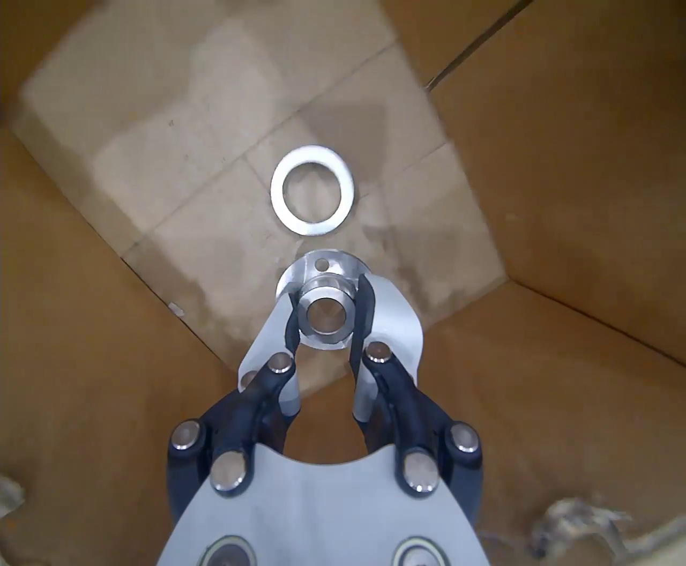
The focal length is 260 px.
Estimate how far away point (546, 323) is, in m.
0.15
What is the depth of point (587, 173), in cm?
8.8
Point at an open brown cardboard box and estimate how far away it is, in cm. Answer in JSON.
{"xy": [590, 188], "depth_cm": 9.0}
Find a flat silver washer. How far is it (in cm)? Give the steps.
Position in the image: (312, 191)
Endpoints: (312, 145), (312, 235)
Size in the image = 235 - 145 = 90 px
Actual size ≈ 5.5 cm
Depth = focal length · actual size / size in the image = 260 · 5.5 / 90 = 15.9 cm
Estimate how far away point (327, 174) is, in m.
0.17
